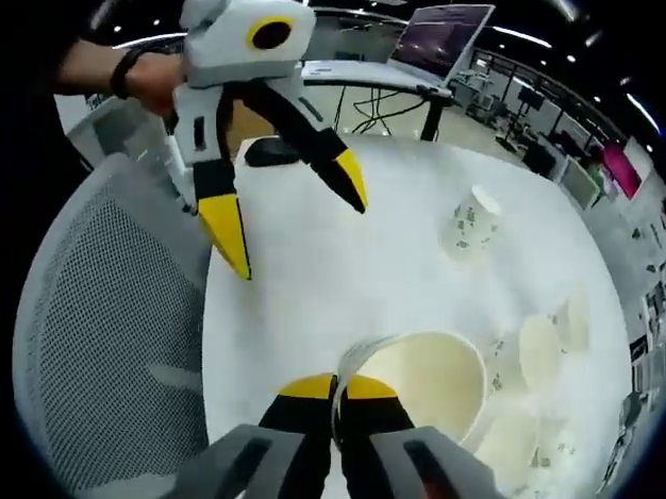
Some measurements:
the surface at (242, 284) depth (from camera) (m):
0.22
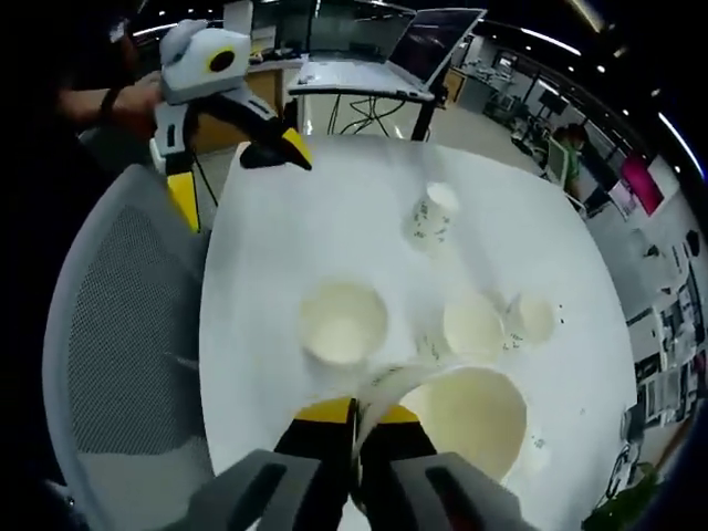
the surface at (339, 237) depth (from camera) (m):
0.32
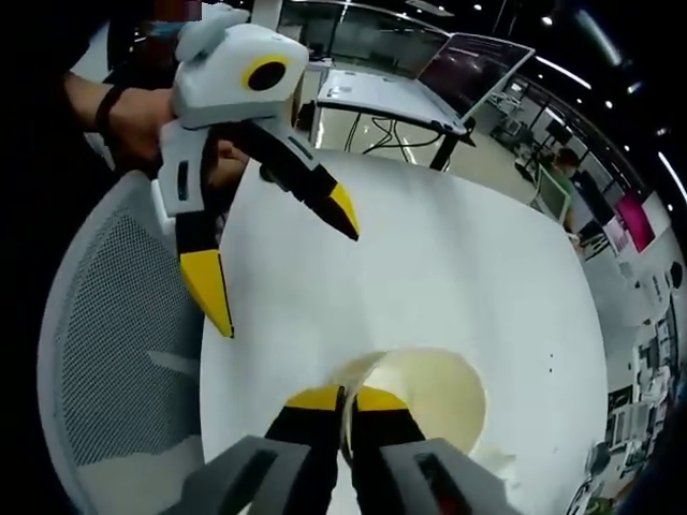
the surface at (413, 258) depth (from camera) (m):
0.34
